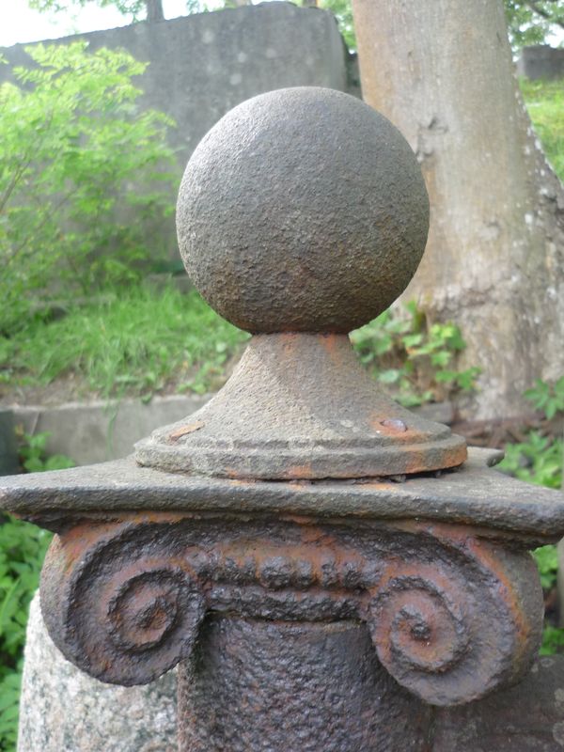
**Question:** What distance separates the spot at (233, 585) from the camera? Round it.
**Answer:** about 0.48 m

**Question:** How far away from the viewer does the carved stone molding sit? Round it.
**Answer:** about 0.47 m

**Question:** In this picture, how far from the camera is the stone sphere? Round it.
**Answer:** about 0.48 m

**Question:** depth of the spot at (346, 601)
Round it.
**Answer:** about 0.48 m

**Question:** Judge whether the spot at (269, 245) lies more than 0.2 m away from the camera.
**Answer:** yes

**Question:** Please report the distance between the lens and the spot at (425, 556). Round it.
**Answer:** about 0.46 m

**Question:** Give the 3D distance separating the stone sphere seen at (303, 212) and the carved stone molding seen at (293, 577). Round it.
**Answer:** about 0.16 m

